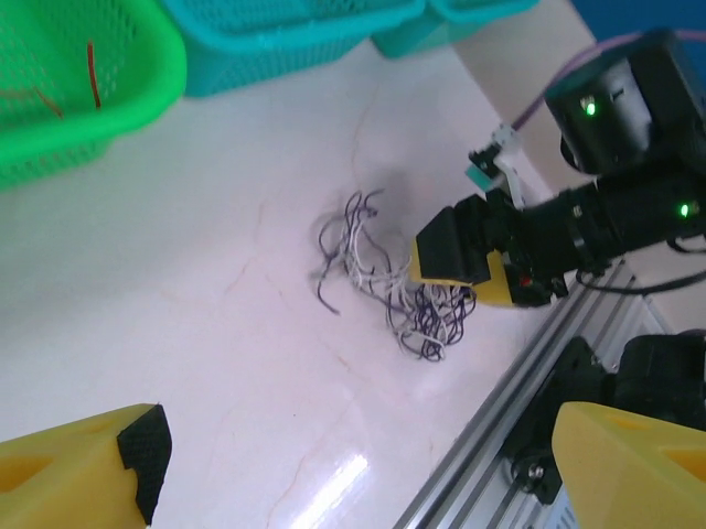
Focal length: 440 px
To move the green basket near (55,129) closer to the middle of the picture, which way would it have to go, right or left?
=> right
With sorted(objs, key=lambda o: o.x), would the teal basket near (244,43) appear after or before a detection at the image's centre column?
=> before
